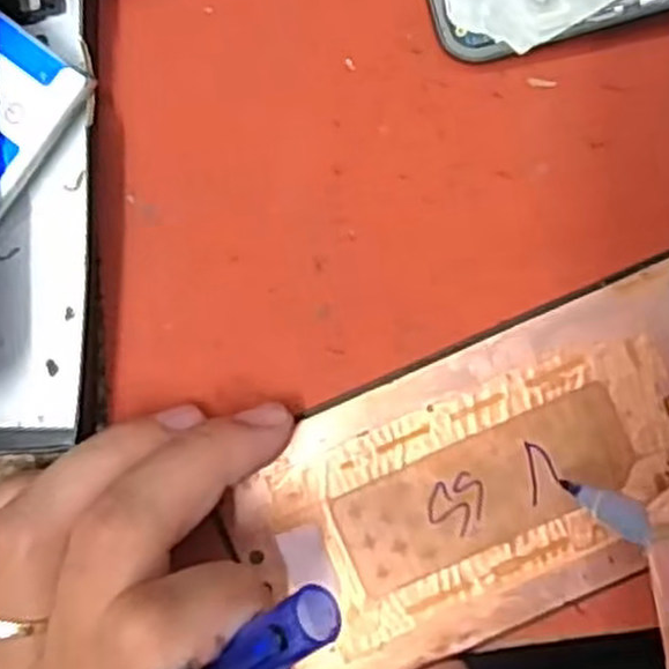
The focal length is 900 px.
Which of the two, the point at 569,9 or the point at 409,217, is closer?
the point at 569,9

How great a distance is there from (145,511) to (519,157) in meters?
0.125

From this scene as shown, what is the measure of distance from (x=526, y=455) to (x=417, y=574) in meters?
0.042

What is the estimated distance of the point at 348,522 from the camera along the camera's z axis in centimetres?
24.2

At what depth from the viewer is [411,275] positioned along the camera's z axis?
234mm

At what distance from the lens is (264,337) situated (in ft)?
0.779

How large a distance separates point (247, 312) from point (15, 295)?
60mm

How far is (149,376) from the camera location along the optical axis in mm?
239

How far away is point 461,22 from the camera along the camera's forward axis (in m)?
0.215

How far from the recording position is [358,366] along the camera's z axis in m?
0.238

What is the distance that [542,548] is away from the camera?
0.245m

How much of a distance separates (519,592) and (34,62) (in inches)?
7.20

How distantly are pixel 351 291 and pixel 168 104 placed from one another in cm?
6.8

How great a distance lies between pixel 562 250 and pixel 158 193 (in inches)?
4.19

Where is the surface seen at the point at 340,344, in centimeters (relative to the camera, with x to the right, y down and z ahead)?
(0.2, 0.2, 23.7)

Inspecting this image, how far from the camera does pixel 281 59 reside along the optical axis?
225mm

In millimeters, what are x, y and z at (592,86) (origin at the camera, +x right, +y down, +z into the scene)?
(67, -65, 225)

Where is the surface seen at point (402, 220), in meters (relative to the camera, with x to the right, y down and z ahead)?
(0.018, -0.031, 0.232)

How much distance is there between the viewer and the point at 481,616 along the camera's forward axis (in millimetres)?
248

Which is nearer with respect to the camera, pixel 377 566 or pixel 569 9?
pixel 569 9

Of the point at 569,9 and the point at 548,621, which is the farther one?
the point at 548,621
